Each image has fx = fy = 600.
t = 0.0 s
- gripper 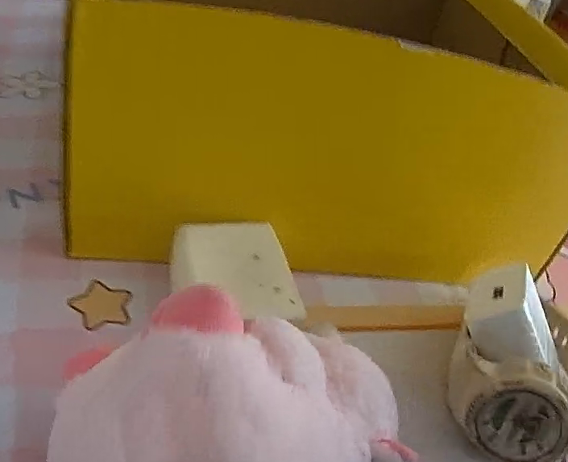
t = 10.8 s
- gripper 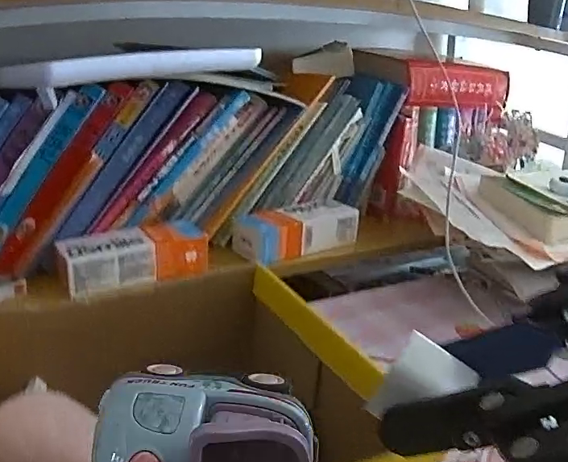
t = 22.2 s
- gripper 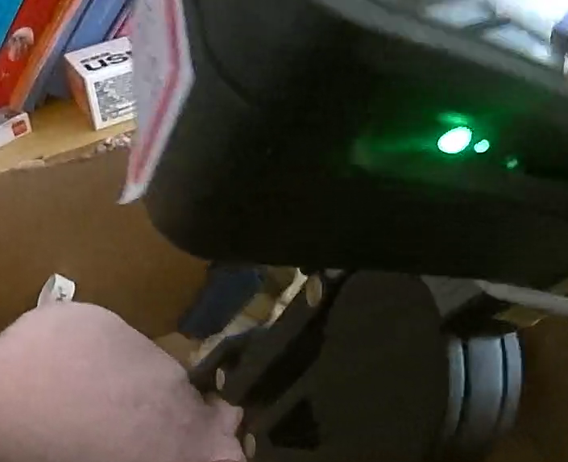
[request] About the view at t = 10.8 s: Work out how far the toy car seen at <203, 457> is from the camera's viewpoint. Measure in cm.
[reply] Seen from the camera, the toy car seen at <203, 457> lies at a depth of 12.7 centimetres.
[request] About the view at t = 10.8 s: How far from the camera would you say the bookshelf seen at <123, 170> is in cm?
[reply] Relative to the camera, the bookshelf seen at <123, 170> sits at a depth of 58.2 centimetres.
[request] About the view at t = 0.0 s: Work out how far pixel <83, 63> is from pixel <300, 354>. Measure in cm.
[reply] The real-world distance between pixel <83, 63> and pixel <300, 354> is approximately 11.5 centimetres.
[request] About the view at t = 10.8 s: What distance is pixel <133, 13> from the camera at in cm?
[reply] The camera is separated from pixel <133, 13> by 57.0 centimetres.
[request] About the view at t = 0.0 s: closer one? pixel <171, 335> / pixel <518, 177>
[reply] Looking at pixel <171, 335> and pixel <518, 177>, the camera sits closer to pixel <171, 335>.
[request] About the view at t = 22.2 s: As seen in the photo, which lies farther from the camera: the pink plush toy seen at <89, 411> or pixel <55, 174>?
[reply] Of the pink plush toy seen at <89, 411> and pixel <55, 174>, the more distant from the viewpoint is pixel <55, 174>.
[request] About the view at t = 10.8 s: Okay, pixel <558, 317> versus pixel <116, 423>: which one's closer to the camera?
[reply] Looking at pixel <558, 317> and pixel <116, 423>, what sits nearer the lens is pixel <116, 423>.
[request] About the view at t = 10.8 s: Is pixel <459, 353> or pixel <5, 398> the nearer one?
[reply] Of pixel <459, 353> and pixel <5, 398>, the camera is closer to pixel <459, 353>.
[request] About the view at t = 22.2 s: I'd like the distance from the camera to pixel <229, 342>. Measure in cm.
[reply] From the lens, pixel <229, 342> is about 17.1 centimetres away.
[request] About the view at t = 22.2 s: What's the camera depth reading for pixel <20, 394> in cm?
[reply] Pixel <20, 394> has a depth from the camera of 17.8 centimetres.
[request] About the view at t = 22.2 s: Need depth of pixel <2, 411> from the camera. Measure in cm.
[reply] Pixel <2, 411> lies at roughly 17.6 centimetres from the camera.
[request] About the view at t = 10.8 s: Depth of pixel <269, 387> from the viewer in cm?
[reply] The depth of pixel <269, 387> is 15.3 centimetres.
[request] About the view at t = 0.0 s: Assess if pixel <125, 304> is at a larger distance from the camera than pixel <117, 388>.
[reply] Yep.
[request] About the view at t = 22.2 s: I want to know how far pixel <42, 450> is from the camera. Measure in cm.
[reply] Pixel <42, 450> sits 17.4 centimetres from the camera.
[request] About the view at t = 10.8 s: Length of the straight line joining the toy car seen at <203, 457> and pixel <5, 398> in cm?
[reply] The real-world distance between the toy car seen at <203, 457> and pixel <5, 398> is approximately 30.5 centimetres.
